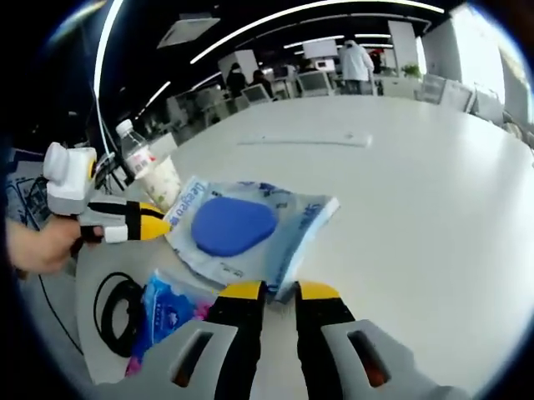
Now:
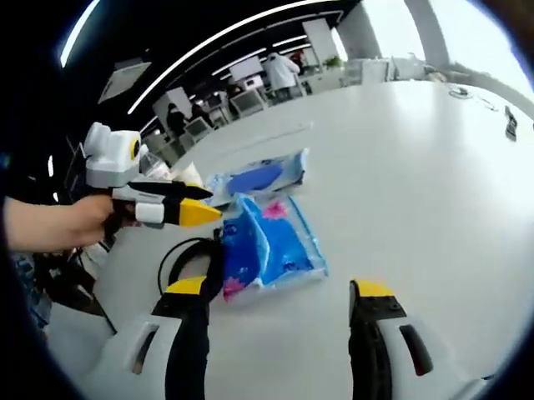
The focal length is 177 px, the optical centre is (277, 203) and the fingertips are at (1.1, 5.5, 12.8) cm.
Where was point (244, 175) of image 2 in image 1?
[225, 202]
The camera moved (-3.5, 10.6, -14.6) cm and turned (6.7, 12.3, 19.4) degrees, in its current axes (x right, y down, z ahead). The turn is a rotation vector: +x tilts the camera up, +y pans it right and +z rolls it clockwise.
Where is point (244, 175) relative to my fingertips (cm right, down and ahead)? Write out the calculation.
Same point in image 1: (225, 202)
Lens distortion: small
With the camera's turn undone = (225, 202) rotated by (-6.7, -12.3, -19.4) degrees = (187, 249)
Shift in y = 249 − 175 = 74 px
Pixels from centre = 249 − 203 = 46 px
Depth = (focal length × move down − pixels from centre × move ahead) / shift = (177 × 10.6 − 46 × (-14.6)) / 74 = (1876.2 − (-671.6)) / 74 = 2547.8 / 74 = 34.4 cm
Right of the camera ≈ -6.6 cm
Down from the camera ≈ -5.6 cm
Offset = (right, down, depth) − fingertips = (-6.6, -5.6, 34.4) − (1.1, 5.5, 12.8) = (-7.7, -11.1, 21.6) cm
Between the fingers? no
